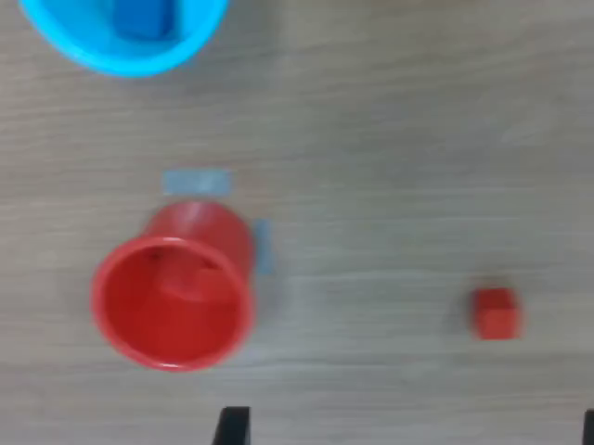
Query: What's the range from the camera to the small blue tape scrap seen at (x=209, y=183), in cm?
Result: Around 37.6 cm.
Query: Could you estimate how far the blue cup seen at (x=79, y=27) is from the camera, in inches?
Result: Roughly 11.2 in from the viewpoint.
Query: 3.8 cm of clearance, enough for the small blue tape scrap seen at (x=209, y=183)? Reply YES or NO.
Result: YES
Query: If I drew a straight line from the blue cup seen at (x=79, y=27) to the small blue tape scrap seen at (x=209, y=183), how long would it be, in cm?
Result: That's roughly 12.6 cm.
